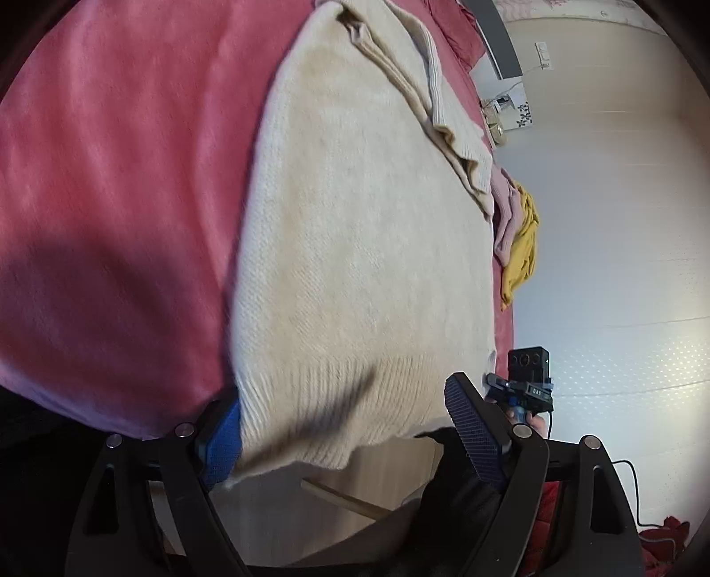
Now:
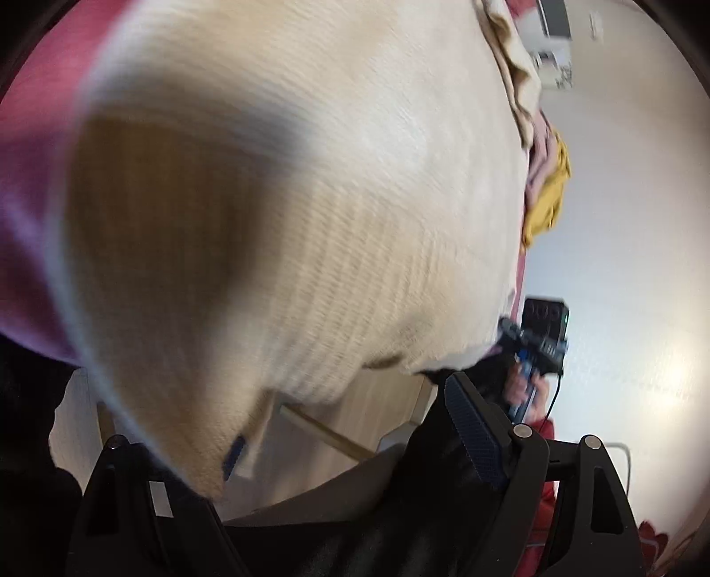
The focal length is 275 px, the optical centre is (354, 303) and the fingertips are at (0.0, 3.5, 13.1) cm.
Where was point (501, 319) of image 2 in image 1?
[485, 377]
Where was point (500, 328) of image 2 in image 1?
[486, 384]
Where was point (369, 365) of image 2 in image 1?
[369, 437]
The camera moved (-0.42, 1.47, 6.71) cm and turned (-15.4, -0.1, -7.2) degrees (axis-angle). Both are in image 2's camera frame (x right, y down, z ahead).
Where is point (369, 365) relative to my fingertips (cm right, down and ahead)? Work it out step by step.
Match in image 1: (369, 437)
Lens distortion: too large to triangulate
Estimated depth ≈ 13.0 cm
Right of the camera = (x - centre x) · depth / focal length = (369 - 354) · 13.0 / 275 = 0.7 cm
Down from the camera = (y - centre y) · depth / focal length = (365 - 303) · 13.0 / 275 = 2.9 cm
From the fingertips = (right, down, depth) - fingertips = (0.7, 2.9, 13.0) - (0.0, 3.5, 13.1) = (0.7, -0.6, -0.1) cm
Would the fingertips close on that exact spot? yes
